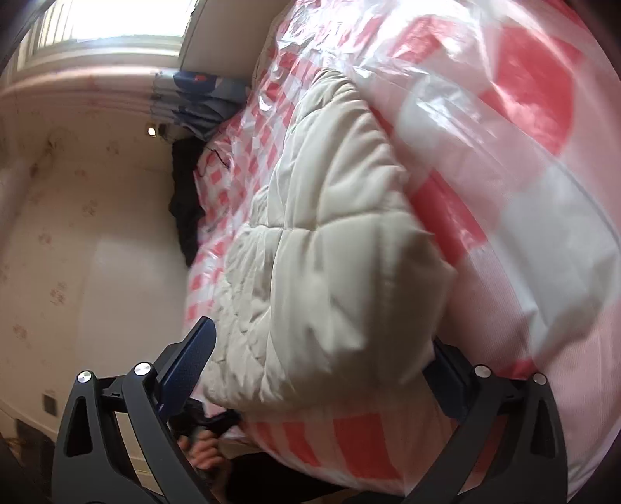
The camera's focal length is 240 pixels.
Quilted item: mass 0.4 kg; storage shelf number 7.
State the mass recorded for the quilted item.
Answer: The recorded mass of the quilted item is 0.4 kg.
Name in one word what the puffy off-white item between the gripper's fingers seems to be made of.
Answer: Fabric
Distance of pixel (136, 157) from the lens? Use mm.
Answer: 1156 millimeters
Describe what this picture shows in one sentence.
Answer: A gripper with two dark fingers is positioned around a puffy, off-white quilted item lying on a red-and-white checked surface, with a pale wall and a bright window in the background.
Distance of the dark cloth at (186, 209) from the lens? Use mm.
Answer: 970 millimeters
Find the distance between pixel (184, 93) and the camera. Use mm.
Answer: 813 millimeters
Given pixel (129, 334) and pixel (132, 224), return the one closer to the camera.
Answer: pixel (129, 334)
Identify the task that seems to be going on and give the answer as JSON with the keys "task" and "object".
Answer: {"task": "grasping or handling a soft item", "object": "off-white quilted padded item"}
